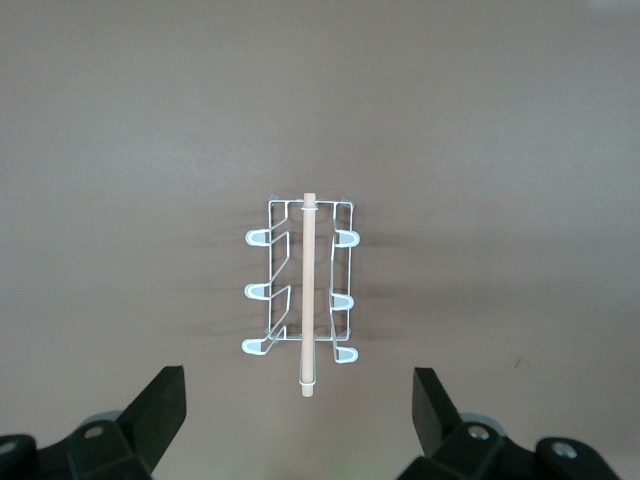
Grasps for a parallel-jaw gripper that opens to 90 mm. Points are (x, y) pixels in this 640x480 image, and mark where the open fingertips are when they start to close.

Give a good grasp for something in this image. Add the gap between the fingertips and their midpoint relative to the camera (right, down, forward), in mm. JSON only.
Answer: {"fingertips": [[261, 249], [262, 219]], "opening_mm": 40, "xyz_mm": [-78, -12, 497]}

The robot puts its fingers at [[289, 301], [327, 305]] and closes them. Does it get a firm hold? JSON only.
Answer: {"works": true}

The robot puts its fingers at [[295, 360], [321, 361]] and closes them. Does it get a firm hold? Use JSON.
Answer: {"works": false, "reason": "off_balance"}

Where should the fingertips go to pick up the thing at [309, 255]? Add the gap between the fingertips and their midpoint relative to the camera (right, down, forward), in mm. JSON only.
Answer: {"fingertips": [[295, 292], [321, 292]], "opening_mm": 34, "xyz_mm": [-18, 61, 489]}

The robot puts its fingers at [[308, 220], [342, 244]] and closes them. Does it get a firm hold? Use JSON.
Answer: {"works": false, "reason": "finger_hits_object"}

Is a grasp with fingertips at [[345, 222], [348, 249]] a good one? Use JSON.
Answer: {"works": true}

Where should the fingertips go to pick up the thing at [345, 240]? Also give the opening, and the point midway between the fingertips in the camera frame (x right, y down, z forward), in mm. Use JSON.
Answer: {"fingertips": [[344, 220], [346, 251]], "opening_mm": 41, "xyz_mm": [29, -11, 504]}

